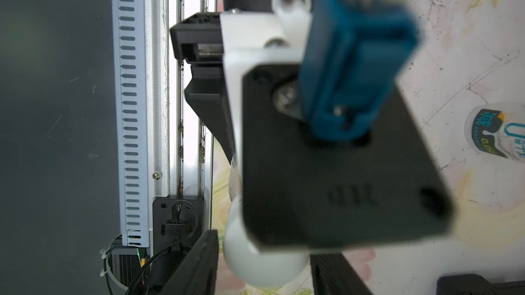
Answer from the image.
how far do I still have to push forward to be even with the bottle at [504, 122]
16.5 cm.

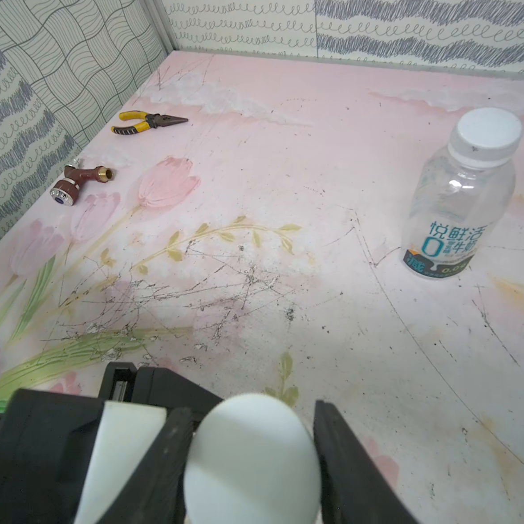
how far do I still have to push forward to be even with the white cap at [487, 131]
15.7 cm.

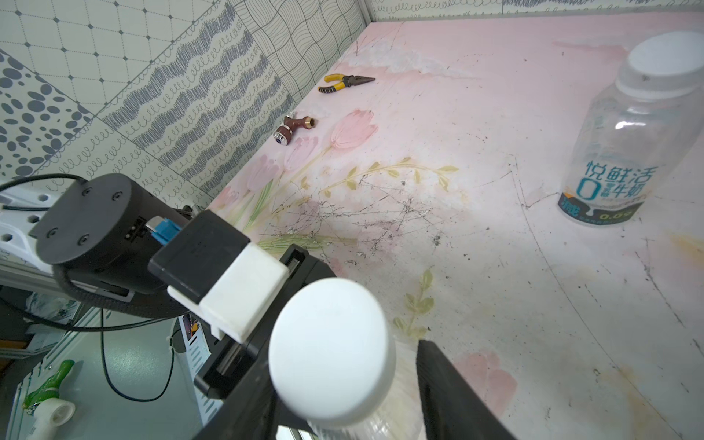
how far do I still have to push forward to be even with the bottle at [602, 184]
14.0 cm.

